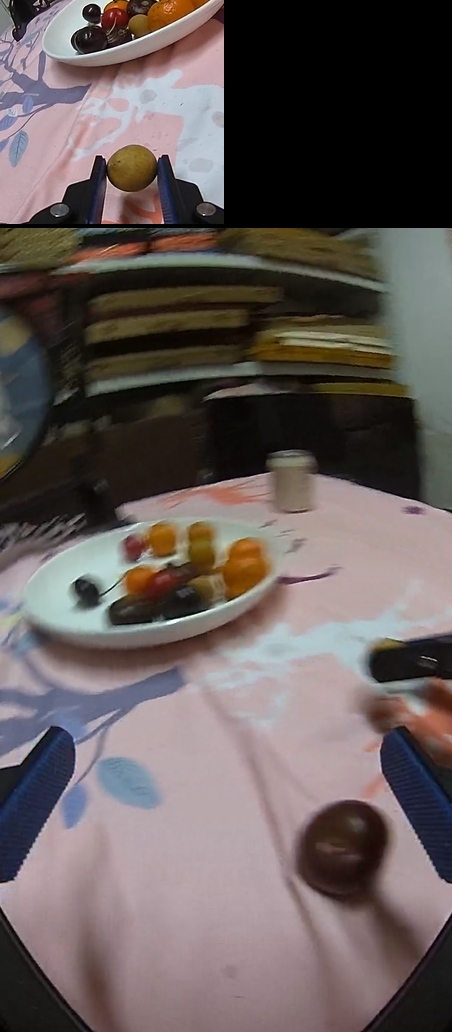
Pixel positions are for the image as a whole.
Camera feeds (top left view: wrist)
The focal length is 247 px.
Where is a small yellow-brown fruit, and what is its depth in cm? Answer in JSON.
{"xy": [132, 168], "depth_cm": 11.6}
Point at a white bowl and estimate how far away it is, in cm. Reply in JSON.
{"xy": [97, 58], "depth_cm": 21.5}
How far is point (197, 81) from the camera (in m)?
0.19
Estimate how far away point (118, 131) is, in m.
0.19
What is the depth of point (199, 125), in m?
0.16
